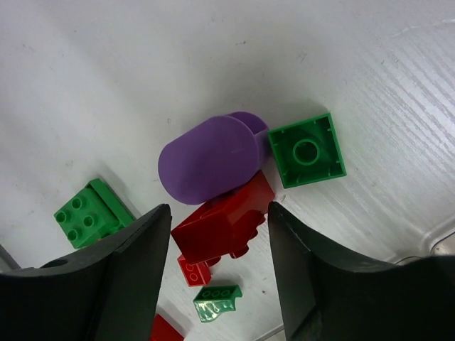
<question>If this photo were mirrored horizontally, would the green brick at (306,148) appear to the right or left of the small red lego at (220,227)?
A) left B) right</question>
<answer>A</answer>
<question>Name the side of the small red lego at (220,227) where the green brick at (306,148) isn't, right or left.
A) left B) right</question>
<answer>A</answer>
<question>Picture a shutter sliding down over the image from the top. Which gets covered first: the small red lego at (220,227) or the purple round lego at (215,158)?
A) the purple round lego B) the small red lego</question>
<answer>A</answer>
